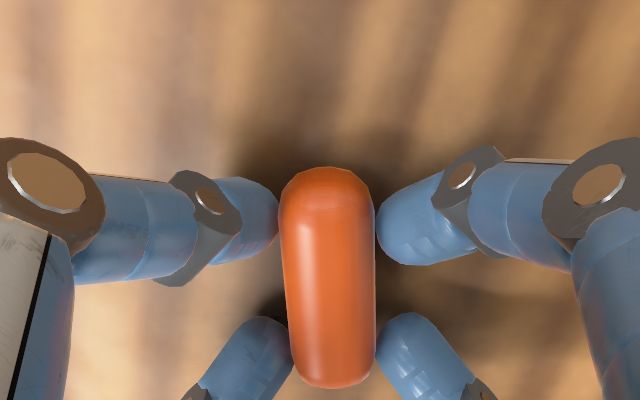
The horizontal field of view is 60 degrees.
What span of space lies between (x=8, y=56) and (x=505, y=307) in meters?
0.16

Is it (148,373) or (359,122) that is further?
(148,373)

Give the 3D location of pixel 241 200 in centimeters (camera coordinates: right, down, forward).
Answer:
(-1.9, 0.0, 13.6)

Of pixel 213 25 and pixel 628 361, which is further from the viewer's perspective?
pixel 213 25

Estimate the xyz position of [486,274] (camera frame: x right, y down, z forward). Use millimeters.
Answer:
(52, 23, 174)

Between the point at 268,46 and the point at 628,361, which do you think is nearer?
the point at 628,361

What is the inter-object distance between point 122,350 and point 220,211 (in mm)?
93

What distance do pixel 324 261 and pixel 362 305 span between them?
19mm

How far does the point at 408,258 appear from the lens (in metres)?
0.15

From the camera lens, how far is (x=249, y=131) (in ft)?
0.51

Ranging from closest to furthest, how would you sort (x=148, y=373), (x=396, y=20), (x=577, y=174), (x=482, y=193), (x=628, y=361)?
(x=628, y=361) < (x=577, y=174) < (x=482, y=193) < (x=396, y=20) < (x=148, y=373)

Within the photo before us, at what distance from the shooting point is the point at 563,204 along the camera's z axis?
0.307ft

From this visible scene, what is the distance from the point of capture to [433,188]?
0.443ft

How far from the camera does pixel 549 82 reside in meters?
0.15

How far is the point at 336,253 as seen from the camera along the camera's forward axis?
0.462 ft

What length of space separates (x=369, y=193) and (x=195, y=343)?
0.279ft

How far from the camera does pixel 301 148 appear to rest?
156 millimetres

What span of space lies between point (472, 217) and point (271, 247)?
71 millimetres

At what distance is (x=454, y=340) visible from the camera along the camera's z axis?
186mm

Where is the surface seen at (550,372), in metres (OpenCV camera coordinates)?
(0.080, 0.060, 0.192)

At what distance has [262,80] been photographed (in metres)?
0.15

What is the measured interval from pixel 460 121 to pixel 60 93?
0.358ft

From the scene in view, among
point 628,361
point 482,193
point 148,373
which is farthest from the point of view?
point 148,373
